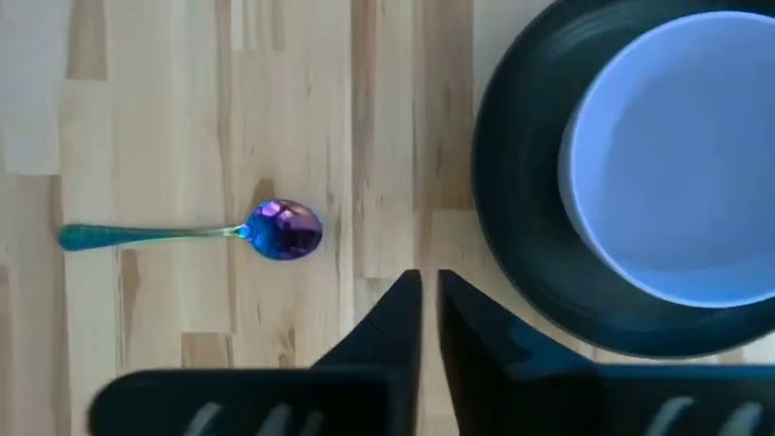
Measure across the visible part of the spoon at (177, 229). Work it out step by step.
Physical size: about 20.1 cm
Opposite edges: (61, 229), (321, 229)
Size in pixels = 321 - 61 = 260 px
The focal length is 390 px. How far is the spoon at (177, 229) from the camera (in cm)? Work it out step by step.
Depth = focal length * physical size / size in pixels = 390 * 20.1 / 260 = 30.2 cm
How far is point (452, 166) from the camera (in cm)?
28.5
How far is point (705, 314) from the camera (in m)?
0.274
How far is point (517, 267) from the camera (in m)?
0.275
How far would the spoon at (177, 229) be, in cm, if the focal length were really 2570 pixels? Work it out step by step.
Depth = focal length * physical size / size in pixels = 2570 * 20.1 / 260 = 198.7 cm
